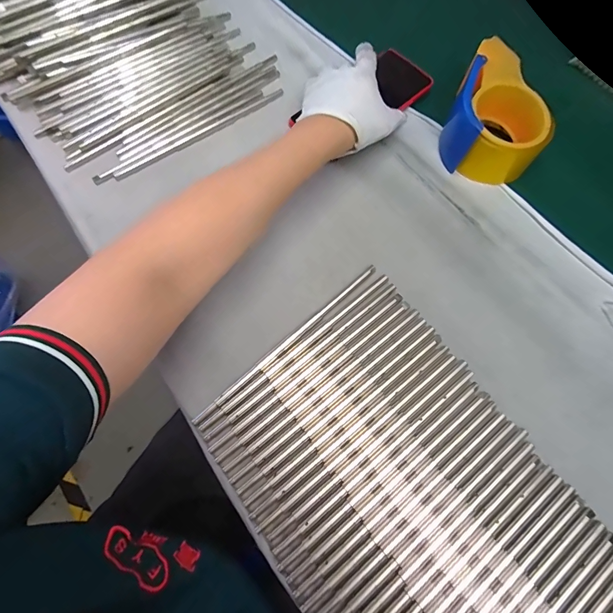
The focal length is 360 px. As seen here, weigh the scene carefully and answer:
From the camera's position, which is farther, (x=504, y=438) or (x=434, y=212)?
(x=434, y=212)

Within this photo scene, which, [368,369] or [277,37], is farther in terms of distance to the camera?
[277,37]

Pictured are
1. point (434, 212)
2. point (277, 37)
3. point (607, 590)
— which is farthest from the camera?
point (277, 37)

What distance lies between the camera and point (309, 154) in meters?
0.316

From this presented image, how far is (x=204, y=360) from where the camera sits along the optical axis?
31.7cm

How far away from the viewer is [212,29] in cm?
46.0

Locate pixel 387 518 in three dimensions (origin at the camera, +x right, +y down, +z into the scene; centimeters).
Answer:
(6.2, 16.3, 27.8)

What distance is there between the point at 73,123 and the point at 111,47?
0.112 meters

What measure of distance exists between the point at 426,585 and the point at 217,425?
0.196m

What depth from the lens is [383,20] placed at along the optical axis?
854 millimetres

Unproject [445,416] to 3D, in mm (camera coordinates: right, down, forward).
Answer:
(117, 92, 303)

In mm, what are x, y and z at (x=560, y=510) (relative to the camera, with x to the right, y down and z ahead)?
(196, 157, 279)

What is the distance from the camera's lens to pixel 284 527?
27.8 centimetres

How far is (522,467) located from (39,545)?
32.3 cm

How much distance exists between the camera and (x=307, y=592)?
0.865ft

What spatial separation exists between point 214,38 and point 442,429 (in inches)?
20.28

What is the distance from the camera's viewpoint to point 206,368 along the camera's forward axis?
316mm

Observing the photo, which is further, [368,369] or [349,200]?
[349,200]

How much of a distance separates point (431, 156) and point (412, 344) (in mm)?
214

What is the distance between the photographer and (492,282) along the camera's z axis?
0.349 meters

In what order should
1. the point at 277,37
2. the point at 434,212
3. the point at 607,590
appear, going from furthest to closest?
the point at 277,37
the point at 434,212
the point at 607,590

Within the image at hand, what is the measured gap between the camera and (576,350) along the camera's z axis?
0.321 metres

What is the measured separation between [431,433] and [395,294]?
0.414 feet
